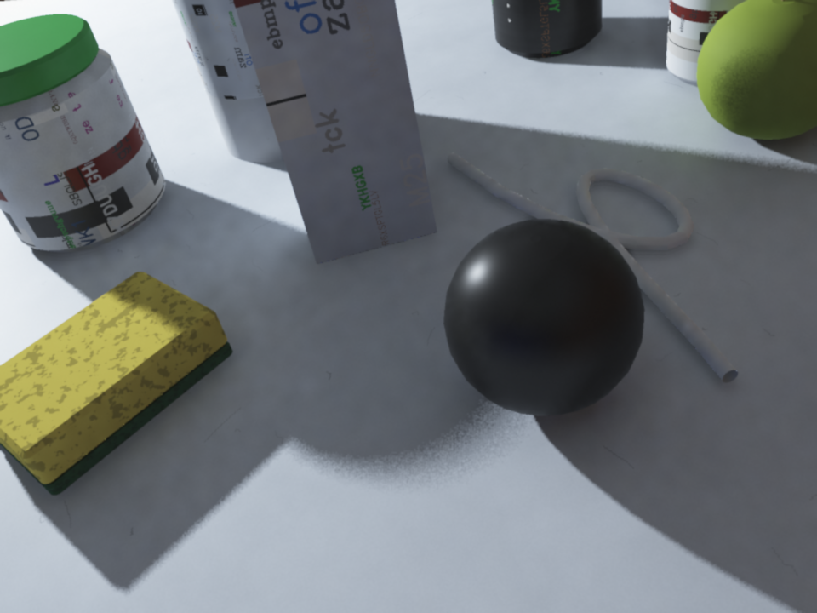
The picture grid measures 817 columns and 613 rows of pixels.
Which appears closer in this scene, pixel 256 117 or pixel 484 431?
pixel 484 431

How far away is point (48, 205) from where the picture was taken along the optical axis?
385mm

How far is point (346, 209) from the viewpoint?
0.349 metres

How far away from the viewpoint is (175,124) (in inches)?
19.99

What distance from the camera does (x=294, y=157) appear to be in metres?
0.328

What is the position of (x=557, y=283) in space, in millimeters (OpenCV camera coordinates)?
(44, -7, 232)

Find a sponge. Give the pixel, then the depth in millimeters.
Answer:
(104,377), 292 millimeters

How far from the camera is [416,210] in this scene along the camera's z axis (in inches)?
14.05

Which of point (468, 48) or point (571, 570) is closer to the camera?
point (571, 570)

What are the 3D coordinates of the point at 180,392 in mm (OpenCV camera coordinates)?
(-92, 35, 312)

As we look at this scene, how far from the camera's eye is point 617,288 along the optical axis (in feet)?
0.779

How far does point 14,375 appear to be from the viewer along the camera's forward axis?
0.992ft

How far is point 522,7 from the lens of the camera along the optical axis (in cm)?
46.6

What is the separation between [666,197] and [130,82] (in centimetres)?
41.3

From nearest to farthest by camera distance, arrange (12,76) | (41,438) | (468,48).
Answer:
1. (41,438)
2. (12,76)
3. (468,48)

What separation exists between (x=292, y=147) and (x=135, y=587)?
0.586 ft

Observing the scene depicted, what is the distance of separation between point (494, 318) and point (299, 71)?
13.7 cm

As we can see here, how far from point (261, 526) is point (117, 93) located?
0.796 feet
